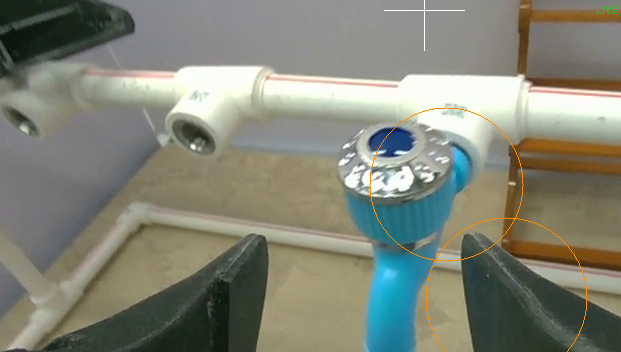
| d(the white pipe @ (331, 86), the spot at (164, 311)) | 21 cm |
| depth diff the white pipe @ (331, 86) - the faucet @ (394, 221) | 13 cm |
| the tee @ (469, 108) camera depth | 24 cm |
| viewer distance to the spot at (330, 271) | 70 cm |
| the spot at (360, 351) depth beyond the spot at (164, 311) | 50 cm |
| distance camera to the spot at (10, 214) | 82 cm |
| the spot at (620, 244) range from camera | 61 cm |
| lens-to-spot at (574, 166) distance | 71 cm |
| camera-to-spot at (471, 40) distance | 66 cm |
